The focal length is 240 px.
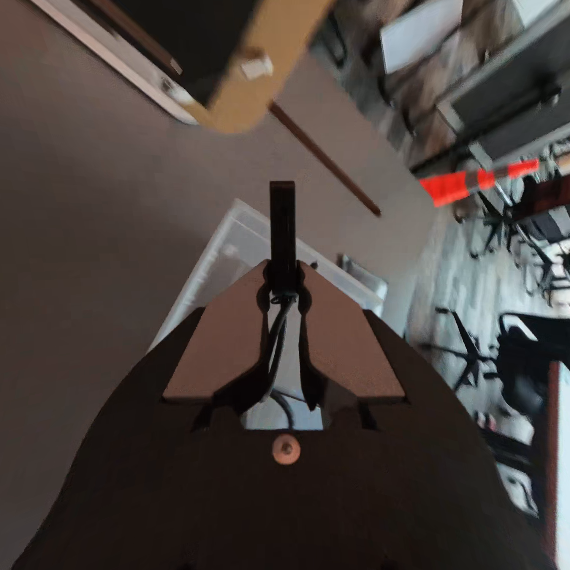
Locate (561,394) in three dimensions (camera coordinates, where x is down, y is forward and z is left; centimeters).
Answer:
(43.8, 95.4, -110.4)

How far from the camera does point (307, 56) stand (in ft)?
1.396

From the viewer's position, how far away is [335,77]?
1606mm

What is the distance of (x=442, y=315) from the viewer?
1.891m

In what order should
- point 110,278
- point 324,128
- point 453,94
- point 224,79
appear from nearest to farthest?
point 224,79, point 110,278, point 324,128, point 453,94

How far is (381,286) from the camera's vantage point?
0.451 m

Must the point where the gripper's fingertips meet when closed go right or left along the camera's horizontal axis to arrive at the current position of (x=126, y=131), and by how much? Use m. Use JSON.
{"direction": "left", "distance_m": 0.179}

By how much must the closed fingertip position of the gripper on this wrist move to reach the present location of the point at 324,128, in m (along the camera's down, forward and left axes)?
(-0.266, 0.274, -0.071)

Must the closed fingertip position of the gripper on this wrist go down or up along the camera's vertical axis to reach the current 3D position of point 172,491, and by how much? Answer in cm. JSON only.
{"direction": "down", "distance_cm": 5.2}

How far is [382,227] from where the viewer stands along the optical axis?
1.566 feet

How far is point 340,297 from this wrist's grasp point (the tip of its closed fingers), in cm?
6.0

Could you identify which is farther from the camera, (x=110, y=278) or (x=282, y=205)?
(x=110, y=278)

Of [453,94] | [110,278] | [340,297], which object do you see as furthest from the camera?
[453,94]

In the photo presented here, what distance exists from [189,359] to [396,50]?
2405mm

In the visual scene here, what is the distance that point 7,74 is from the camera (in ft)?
0.743

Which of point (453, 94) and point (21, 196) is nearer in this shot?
point (21, 196)

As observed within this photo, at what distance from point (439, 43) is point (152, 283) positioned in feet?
7.976

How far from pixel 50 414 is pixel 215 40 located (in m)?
0.348

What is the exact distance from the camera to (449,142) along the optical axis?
2359mm

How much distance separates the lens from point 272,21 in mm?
185

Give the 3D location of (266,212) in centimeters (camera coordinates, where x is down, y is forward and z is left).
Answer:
(-10.6, 35.0, 2.7)

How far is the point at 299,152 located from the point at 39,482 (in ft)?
1.606

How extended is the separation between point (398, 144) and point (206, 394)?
234.9 centimetres

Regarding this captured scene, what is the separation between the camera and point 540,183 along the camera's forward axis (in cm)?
189.8

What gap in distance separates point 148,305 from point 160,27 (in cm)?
24.2

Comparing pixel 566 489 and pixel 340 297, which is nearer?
pixel 340 297

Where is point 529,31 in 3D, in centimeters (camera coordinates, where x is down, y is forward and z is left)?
(-43.6, 41.2, -42.2)
